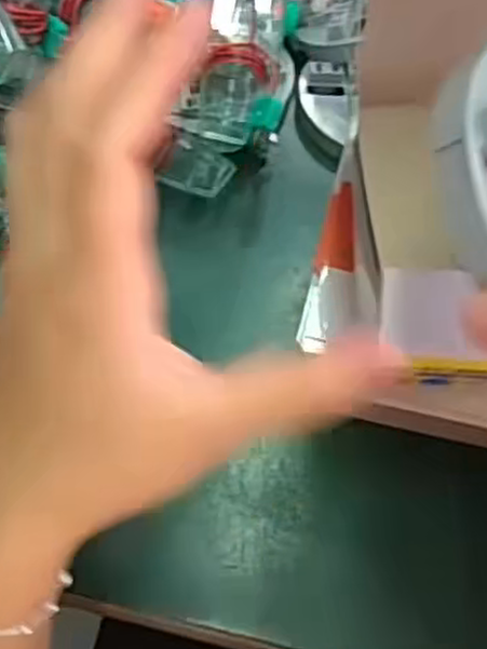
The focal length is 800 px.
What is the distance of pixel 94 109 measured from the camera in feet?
0.606

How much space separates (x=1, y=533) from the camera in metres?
0.235

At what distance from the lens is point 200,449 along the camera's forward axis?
22.7 cm

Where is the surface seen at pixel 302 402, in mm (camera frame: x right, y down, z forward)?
(17, 22, 228)

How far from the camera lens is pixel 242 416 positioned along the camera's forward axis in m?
0.226

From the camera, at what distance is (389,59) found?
326 mm

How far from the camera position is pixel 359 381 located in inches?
9.07

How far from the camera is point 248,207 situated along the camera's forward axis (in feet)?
1.543

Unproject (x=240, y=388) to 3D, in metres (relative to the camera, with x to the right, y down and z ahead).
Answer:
(-0.001, 0.017, 0.225)

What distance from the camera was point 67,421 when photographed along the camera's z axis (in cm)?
22.1

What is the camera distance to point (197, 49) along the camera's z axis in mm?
190

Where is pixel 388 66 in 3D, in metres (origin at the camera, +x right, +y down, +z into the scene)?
(0.061, -0.109, 0.327)
